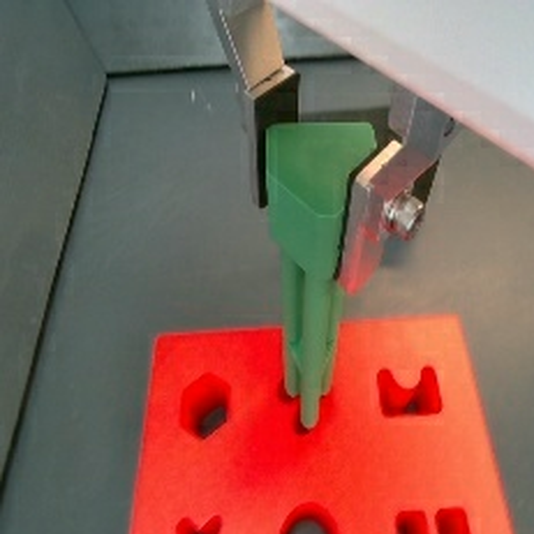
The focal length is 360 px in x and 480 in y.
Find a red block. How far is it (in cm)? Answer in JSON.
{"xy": [398, 472], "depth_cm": 22.8}
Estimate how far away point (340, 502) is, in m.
0.221
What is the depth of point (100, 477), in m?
0.278
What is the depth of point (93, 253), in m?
0.369
